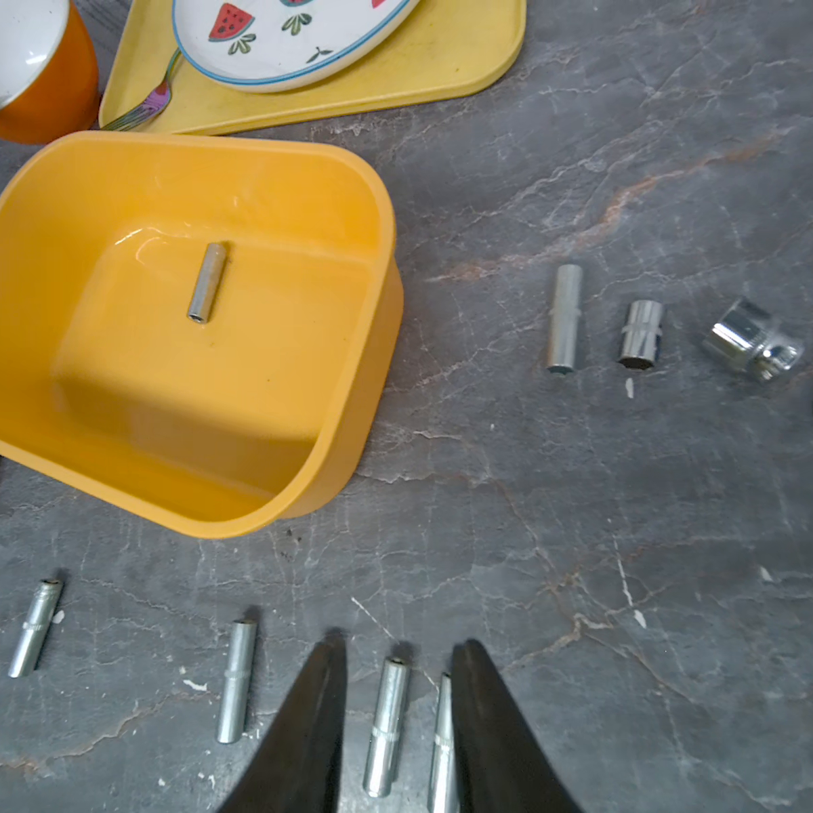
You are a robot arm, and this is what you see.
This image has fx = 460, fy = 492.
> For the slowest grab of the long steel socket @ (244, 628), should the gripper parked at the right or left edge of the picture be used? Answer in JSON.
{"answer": "right"}
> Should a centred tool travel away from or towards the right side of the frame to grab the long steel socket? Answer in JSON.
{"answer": "away from"}
